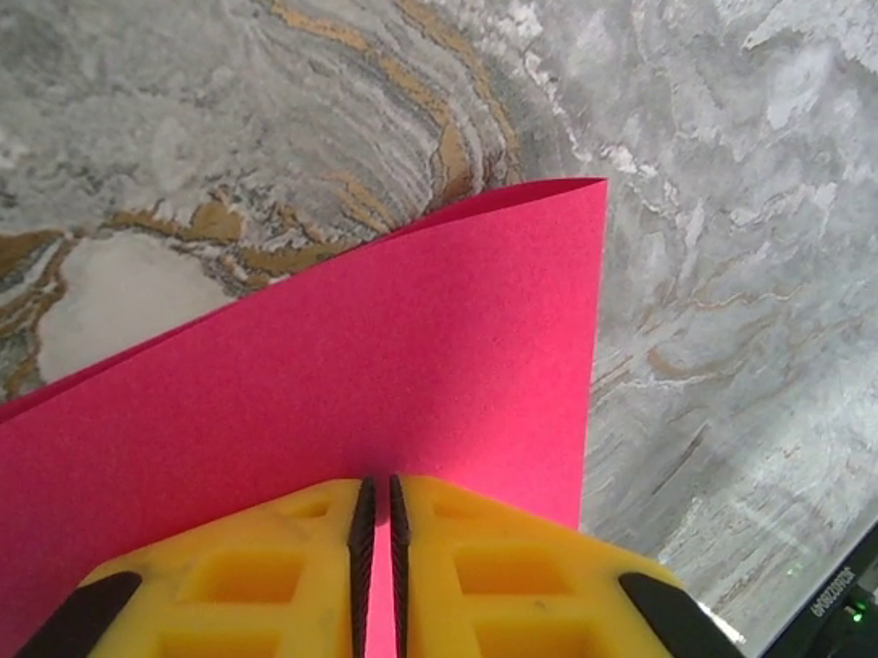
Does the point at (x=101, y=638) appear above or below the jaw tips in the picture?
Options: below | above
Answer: below
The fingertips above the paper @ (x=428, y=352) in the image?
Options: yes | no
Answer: no
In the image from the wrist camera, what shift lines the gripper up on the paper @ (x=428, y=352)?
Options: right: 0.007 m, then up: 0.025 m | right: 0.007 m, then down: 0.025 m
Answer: right: 0.007 m, then up: 0.025 m
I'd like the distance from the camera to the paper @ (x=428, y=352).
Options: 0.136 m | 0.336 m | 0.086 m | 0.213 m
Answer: 0.086 m
